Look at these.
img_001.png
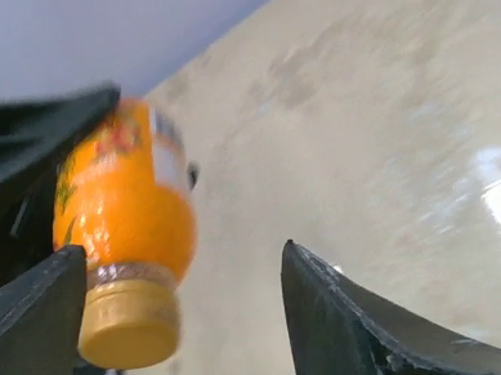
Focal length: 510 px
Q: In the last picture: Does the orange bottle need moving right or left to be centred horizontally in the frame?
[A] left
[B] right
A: [B]
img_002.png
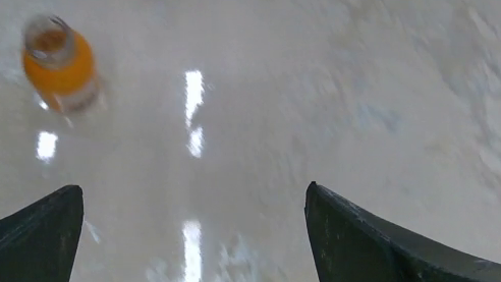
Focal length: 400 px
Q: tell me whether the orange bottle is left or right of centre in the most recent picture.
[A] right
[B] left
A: [B]
